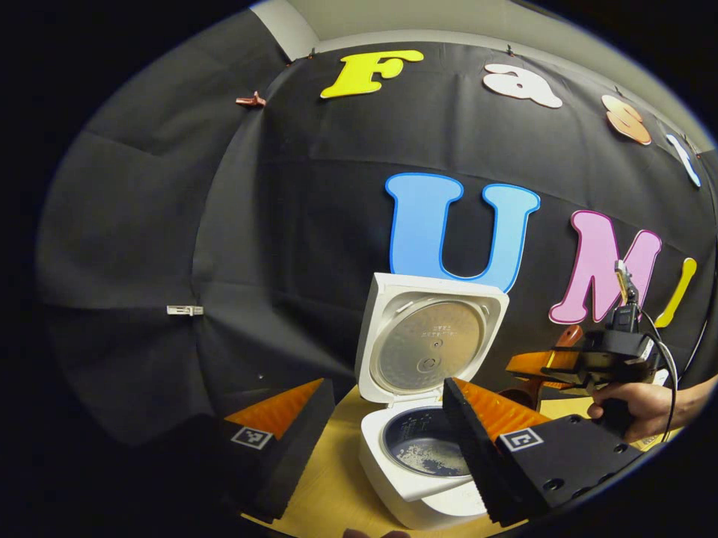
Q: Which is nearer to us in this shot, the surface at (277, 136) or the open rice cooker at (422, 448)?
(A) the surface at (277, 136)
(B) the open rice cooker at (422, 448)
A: B
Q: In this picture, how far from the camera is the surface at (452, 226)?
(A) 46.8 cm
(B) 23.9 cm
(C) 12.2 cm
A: A
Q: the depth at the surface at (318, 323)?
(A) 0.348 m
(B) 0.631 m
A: B
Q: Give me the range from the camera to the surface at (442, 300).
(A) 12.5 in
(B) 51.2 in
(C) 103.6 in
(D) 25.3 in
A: A
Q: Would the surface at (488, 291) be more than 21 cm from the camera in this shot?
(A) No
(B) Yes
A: B
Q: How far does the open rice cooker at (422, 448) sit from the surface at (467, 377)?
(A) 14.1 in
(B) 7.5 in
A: B
